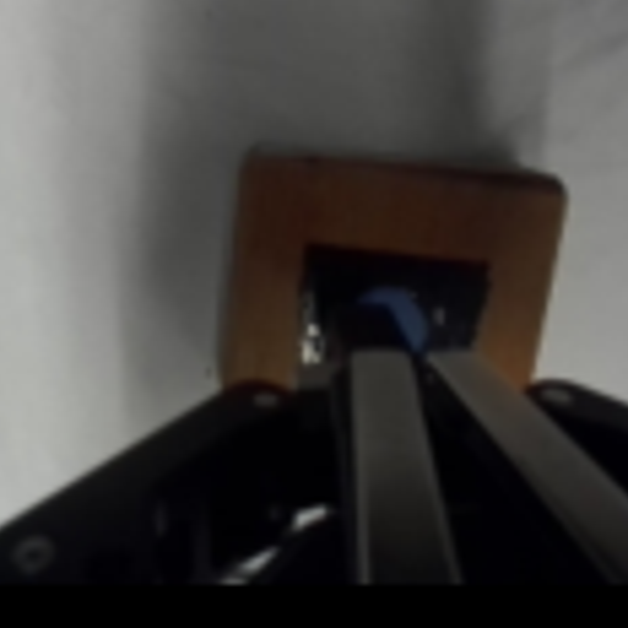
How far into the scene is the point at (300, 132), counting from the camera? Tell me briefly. Roughly 20.5 cm.
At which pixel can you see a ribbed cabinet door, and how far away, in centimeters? I can't find the ribbed cabinet door in this picture.
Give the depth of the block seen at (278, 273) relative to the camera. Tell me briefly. I'd estimate 18.1 cm.
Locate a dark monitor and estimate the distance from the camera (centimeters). I don't see any dark monitor in this image.
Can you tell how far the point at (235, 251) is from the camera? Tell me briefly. The depth is 17.9 cm.
